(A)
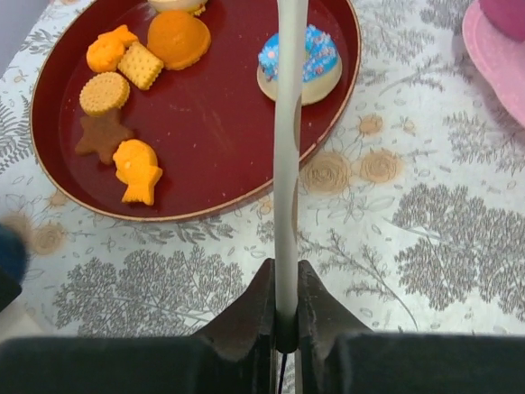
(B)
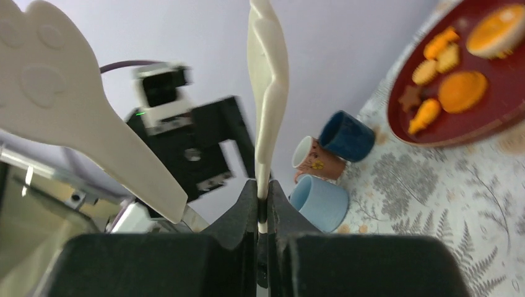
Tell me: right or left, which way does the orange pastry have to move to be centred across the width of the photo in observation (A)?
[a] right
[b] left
[a]

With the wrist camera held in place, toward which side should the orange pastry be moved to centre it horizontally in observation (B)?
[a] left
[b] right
[a]

